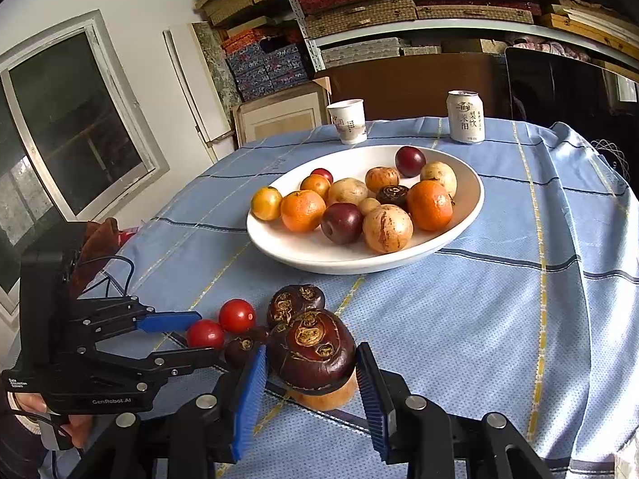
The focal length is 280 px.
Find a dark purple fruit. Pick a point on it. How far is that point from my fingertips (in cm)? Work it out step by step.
Where the fingertips would meet: pixel (314, 356), depth ≈ 12.9 cm
Dark purple fruit: pixel (342, 221), depth ≈ 23.8 cm
Ahead = object depth − fingertip depth = 23.8 − 12.9 = 10.9 cm
Right of the fingertips ≈ 2.5 cm
Down from the fingertips ≈ -8.7 cm
Distance = √(ahead² + right² + down²) = √(10.9² + 2.5² + (-8.7)²) = 14.2 cm
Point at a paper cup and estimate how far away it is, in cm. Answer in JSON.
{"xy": [347, 113], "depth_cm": 45.2}
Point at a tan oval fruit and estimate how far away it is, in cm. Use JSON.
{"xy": [387, 225], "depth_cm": 21.4}
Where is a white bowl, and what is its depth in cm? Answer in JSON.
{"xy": [309, 252], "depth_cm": 26.6}
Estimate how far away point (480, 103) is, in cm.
32.7
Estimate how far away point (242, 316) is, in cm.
21.4
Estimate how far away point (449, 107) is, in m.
0.361
